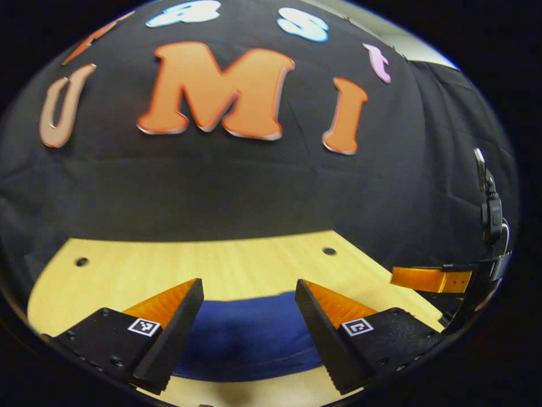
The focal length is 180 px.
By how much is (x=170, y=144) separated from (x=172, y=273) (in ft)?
1.337

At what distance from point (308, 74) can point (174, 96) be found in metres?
0.369

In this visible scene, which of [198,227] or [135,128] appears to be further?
[198,227]

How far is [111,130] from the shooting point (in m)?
0.295

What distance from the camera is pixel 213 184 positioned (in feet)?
1.641

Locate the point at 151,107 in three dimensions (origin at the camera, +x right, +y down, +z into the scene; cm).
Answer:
(-28.8, -27.9, 31.4)

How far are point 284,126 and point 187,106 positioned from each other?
26.6 cm

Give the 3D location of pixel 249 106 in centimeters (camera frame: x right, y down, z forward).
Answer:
(-4.6, -28.0, 39.7)

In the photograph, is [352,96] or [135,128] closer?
[135,128]

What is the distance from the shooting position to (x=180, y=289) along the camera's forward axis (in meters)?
0.107

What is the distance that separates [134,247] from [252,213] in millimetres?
441

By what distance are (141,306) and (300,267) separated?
19.87 inches

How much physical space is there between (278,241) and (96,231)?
69.3 cm

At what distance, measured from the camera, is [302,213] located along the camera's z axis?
677 millimetres

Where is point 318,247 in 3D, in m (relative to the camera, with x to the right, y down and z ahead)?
(0.180, 0.184, 0.637)

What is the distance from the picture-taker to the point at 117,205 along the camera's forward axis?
405mm

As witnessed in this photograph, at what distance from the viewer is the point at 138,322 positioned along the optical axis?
52 millimetres

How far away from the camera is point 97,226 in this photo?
40.1 centimetres

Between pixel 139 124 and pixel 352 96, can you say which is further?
pixel 352 96

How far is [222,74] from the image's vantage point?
1.064 feet

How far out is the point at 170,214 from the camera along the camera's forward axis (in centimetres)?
49.5
